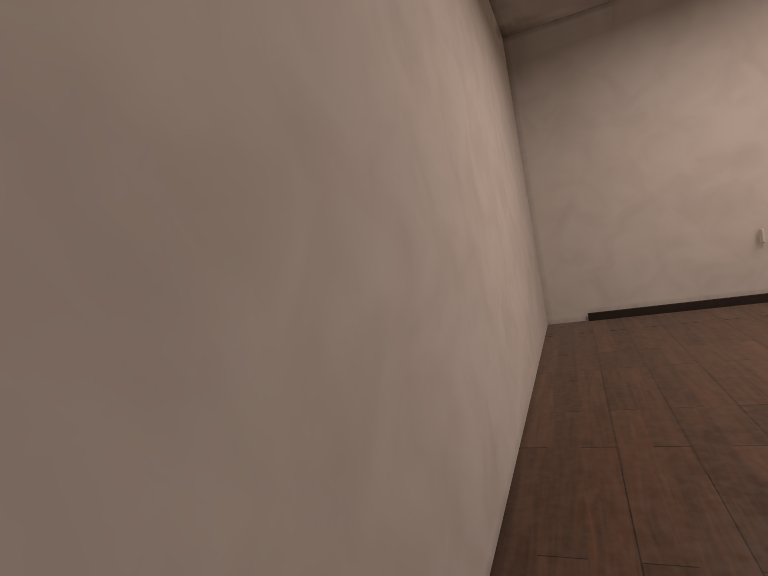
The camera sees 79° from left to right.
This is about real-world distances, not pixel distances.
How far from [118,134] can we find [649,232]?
495.2 cm

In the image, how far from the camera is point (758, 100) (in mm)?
4071

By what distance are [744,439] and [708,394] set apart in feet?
1.814

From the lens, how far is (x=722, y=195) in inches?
167.21

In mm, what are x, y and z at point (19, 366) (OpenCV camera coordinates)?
(-252, 54, 323)

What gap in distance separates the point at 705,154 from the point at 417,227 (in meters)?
4.297

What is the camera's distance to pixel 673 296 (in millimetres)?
4484

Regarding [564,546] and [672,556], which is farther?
[564,546]

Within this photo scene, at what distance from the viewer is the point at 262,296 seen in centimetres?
58.1

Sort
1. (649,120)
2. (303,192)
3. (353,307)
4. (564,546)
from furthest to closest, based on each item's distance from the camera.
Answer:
(649,120) > (564,546) > (353,307) > (303,192)

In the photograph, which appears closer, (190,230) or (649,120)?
(190,230)

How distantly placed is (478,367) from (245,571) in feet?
4.058

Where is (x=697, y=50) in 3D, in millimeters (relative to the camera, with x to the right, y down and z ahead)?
(2807, -2126, 4188)

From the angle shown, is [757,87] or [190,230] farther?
[757,87]

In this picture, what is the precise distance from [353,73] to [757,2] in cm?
487.9

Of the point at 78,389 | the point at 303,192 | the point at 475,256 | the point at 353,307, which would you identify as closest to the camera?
the point at 78,389

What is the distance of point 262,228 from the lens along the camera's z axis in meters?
0.600

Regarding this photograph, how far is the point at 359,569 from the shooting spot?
2.302ft

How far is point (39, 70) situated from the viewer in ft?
1.197

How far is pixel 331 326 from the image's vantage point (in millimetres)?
728

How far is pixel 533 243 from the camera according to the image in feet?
15.467

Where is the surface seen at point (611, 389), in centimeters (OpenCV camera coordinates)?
(132.0, 58.9, 271.5)

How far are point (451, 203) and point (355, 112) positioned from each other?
2.398 ft
